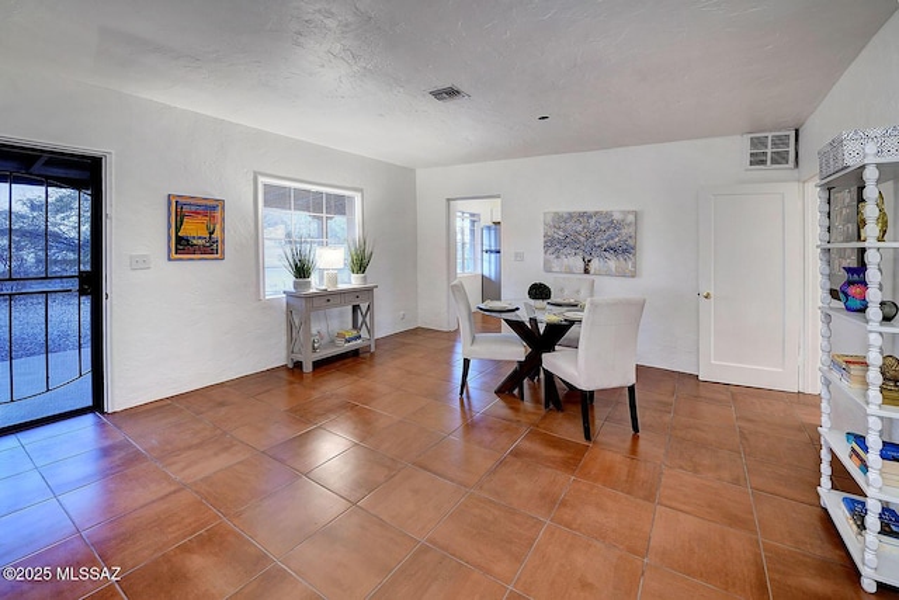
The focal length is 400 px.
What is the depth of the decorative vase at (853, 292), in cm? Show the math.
Edge pixels: (852, 266), (853, 312)
Actual span ≈ 19.9 cm
Span in the image = sqrt((853 - 852)^2 + (312 - 266)^2) = 46 px
Distance = focal length * actual span / span in the image = 400 * 19.9 / 46 = 173.0 cm
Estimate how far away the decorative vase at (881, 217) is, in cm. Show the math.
Edge pixels: (879, 190), (880, 241)
Actual span ≈ 20.6 cm
Span in the image = sqrt((880 - 879)^2 + (241 - 190)^2) = 51 px
Distance = focal length * actual span / span in the image = 400 * 20.6 / 51 = 161.6 cm
